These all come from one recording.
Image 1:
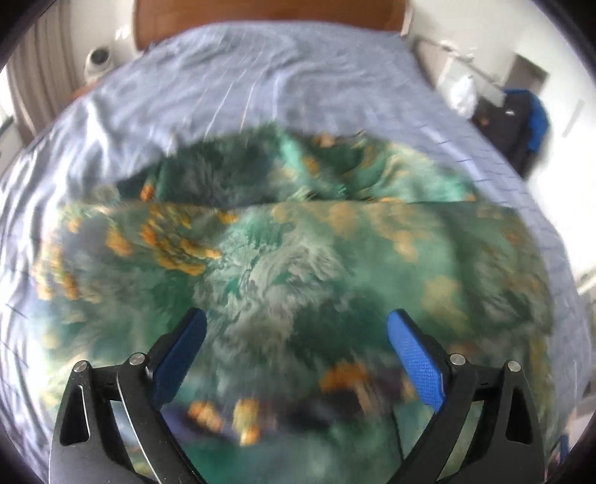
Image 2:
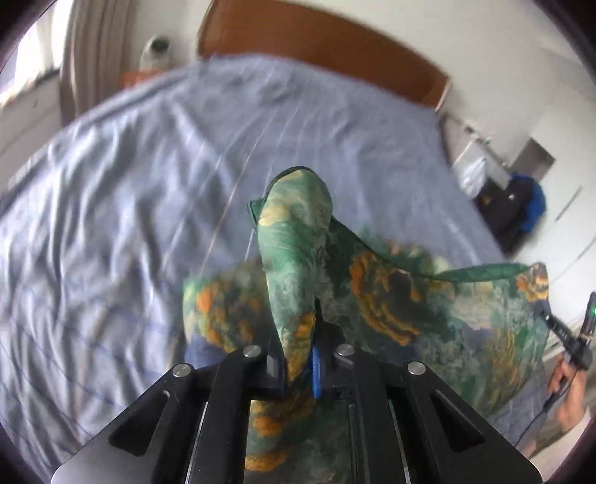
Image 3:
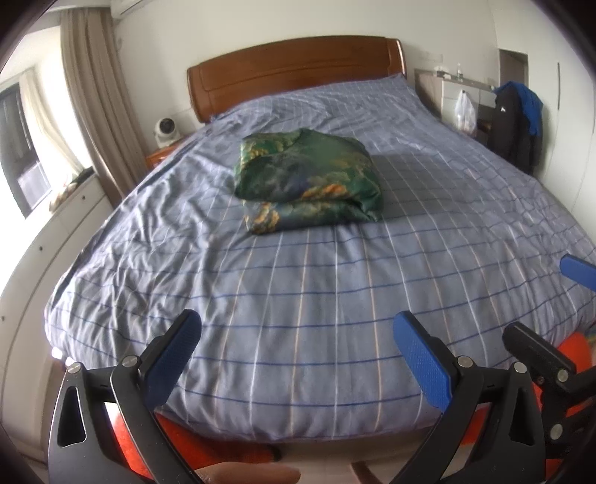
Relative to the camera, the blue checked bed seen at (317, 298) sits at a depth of 31.7 cm.
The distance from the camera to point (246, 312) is 31.1 cm.
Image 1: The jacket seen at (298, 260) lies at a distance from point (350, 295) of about 4.6 cm.
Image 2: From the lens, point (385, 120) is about 105.6 cm away.
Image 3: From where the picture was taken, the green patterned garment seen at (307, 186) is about 38.8 cm away.
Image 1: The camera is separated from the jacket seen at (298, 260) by 16.8 cm.
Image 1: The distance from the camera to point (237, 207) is 18.9 cm.
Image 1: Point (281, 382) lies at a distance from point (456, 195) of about 27.6 cm.
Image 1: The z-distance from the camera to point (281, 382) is 11.7 cm.
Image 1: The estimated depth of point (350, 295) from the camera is 15.9 cm.
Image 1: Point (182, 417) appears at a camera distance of 9.2 cm.
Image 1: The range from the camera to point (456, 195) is 22.5 cm.
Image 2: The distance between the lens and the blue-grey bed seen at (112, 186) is 27.4 cm.
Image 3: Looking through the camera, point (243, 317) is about 30.5 cm away.
